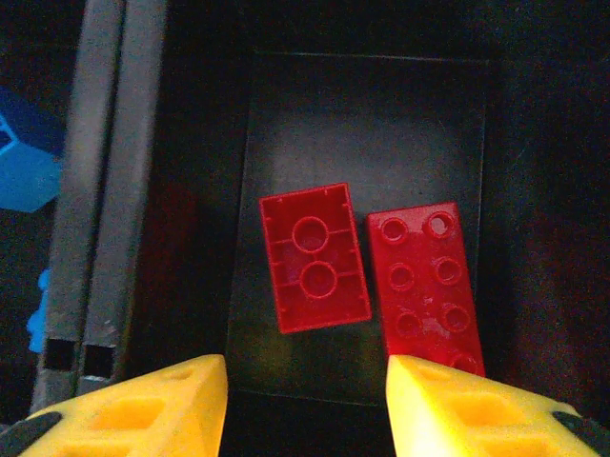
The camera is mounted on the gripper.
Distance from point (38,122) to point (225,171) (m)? ~0.079 m
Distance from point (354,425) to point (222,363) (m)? ~0.071 m
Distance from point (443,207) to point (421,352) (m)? ~0.051 m
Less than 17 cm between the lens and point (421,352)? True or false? True
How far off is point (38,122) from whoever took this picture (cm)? ~14.5 cm
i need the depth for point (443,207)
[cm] ~13.0 cm
